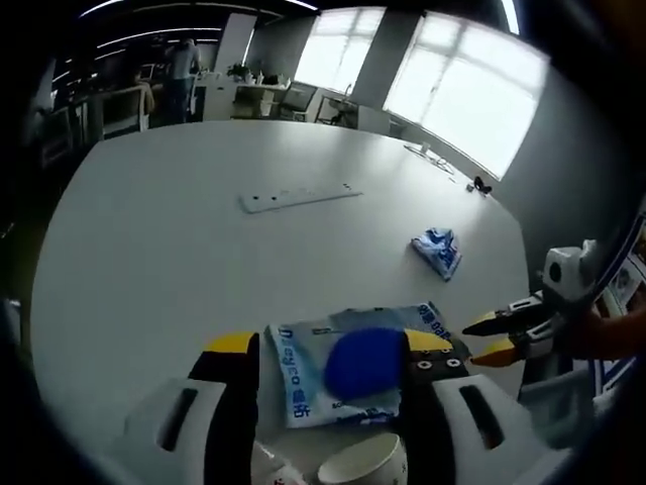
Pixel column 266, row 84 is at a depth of 104.7 inches.
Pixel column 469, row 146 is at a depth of 73.6 inches.
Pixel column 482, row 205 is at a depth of 38.7 inches.
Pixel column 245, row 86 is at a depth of 93.3 inches.
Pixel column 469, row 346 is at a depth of 10.2 inches.
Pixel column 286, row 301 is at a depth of 9.5 inches.
